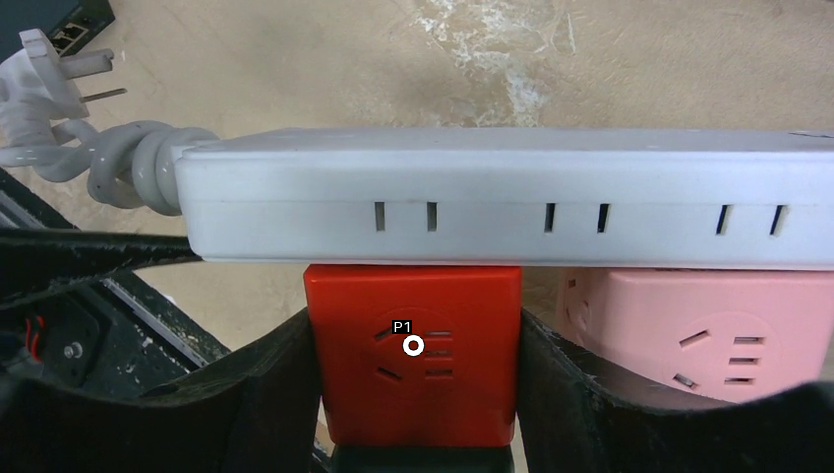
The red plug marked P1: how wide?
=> Roughly 0.056m.
